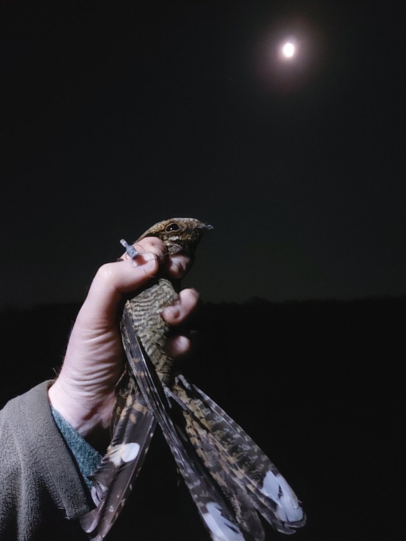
The teal fabric cuff — depth? A rough figure will do. Don't use digits.

Three hundred eighty-six millimetres

